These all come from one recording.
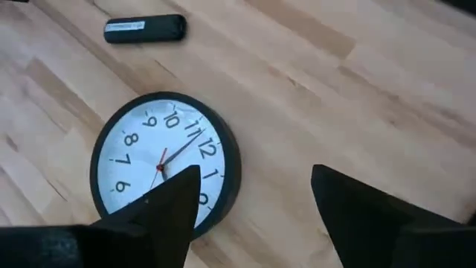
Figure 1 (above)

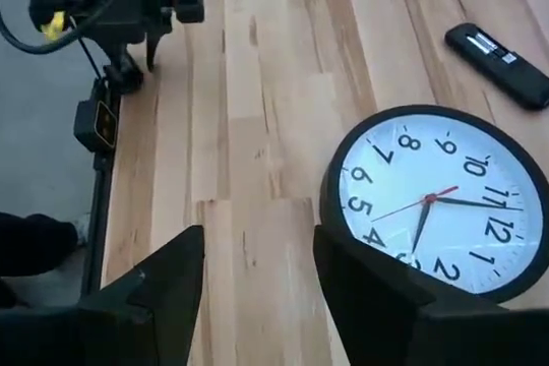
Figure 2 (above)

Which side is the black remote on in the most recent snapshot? right
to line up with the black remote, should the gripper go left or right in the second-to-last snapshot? left
